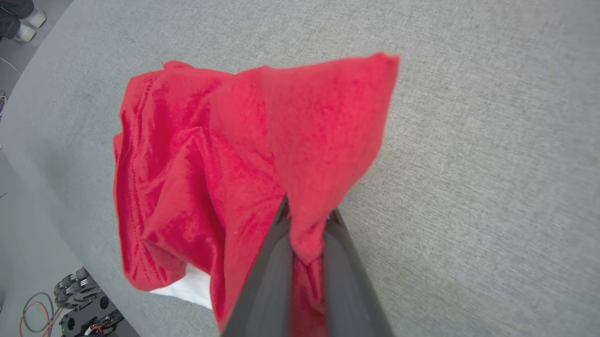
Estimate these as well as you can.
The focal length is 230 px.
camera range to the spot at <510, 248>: 13 cm
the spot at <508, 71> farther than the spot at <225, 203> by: 2 cm
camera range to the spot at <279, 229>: 8 cm
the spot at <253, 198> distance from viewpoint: 12 cm
